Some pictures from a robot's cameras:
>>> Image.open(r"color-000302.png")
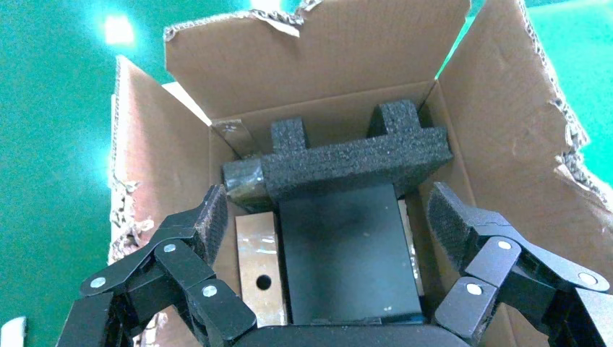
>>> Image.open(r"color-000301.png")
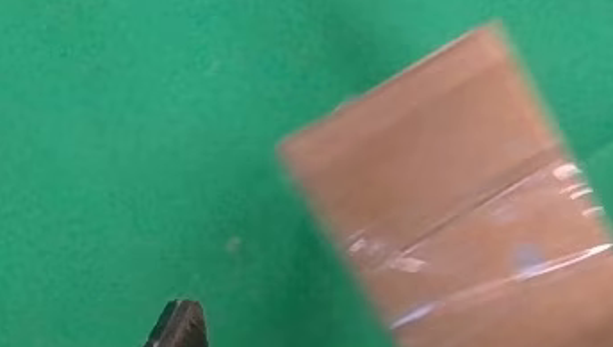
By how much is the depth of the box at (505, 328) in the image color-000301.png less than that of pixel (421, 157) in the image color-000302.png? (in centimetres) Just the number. 8.6
